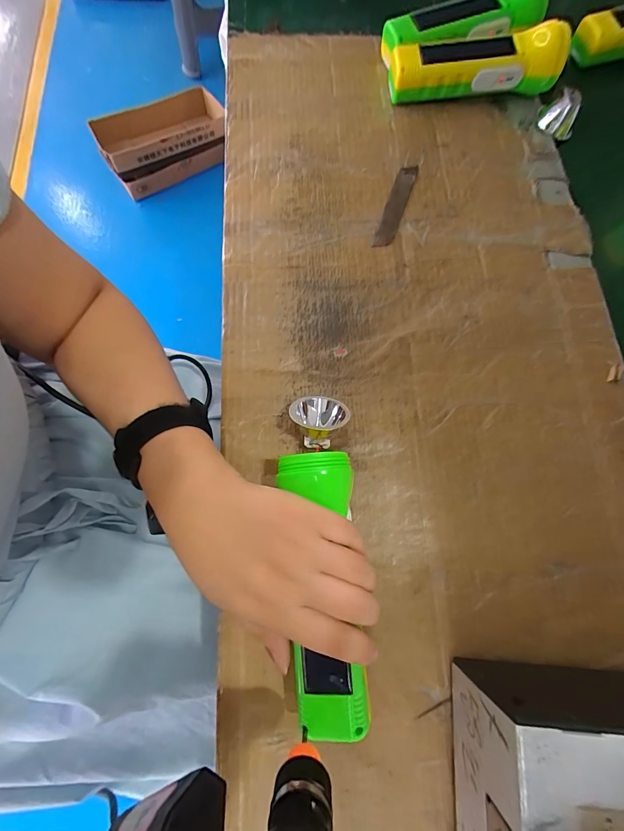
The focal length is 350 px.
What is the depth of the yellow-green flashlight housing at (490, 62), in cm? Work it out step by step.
Edge pixels: (388, 83), (569, 54)
Actual span ≈ 19.3 cm
Apparent span = √((569 − 388)² + (83 − 54)²) = 183 px
Depth = focal length × actual span ÷ apparent span = 350 × 19.3 ÷ 183 = 36.9 cm
